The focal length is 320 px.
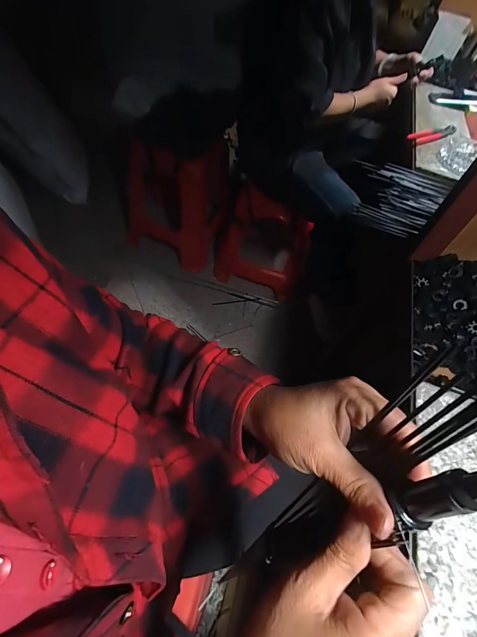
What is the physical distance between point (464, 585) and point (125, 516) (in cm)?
31.0

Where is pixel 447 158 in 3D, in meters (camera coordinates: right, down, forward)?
(0.509, -0.389, 0.787)

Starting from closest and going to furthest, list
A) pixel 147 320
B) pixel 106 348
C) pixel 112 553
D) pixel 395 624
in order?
pixel 395 624
pixel 112 553
pixel 106 348
pixel 147 320

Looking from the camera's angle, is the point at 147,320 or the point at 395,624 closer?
the point at 395,624

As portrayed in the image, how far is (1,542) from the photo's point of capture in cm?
16.2

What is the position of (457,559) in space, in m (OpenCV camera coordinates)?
(0.207, 0.228, 0.305)

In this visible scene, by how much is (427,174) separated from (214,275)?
39.84 inches

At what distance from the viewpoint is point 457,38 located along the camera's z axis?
118.9 centimetres

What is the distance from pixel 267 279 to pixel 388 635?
1.367 meters

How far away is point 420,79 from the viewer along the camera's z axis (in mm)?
899

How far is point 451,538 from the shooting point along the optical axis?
314 millimetres

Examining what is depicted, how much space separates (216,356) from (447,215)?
0.434 metres

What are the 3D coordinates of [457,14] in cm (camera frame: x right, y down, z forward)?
(77.6, -107.5, 114.3)

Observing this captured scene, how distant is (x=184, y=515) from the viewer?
1.174 feet

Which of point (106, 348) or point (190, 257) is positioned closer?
point (106, 348)

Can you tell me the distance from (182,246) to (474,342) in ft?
4.568

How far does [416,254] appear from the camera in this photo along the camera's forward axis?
1.808 ft

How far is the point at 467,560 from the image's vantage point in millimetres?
305

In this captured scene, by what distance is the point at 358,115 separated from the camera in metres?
1.189

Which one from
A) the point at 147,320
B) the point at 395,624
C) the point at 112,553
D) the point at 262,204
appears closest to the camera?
the point at 395,624

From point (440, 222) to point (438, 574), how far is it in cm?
45.4

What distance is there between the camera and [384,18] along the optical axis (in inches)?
62.68

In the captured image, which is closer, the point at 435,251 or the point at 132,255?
the point at 435,251
